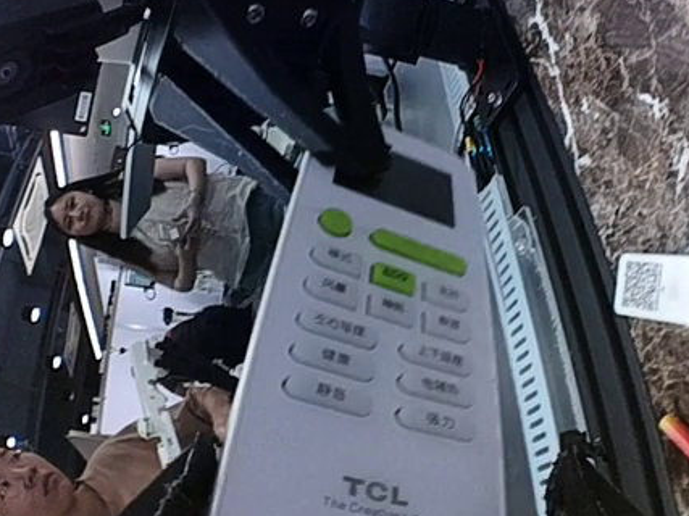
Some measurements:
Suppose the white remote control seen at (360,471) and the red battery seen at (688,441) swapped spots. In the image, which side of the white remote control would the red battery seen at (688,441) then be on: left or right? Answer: left
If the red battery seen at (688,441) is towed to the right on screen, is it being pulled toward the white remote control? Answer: no
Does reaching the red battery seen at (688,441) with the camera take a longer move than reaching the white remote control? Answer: yes
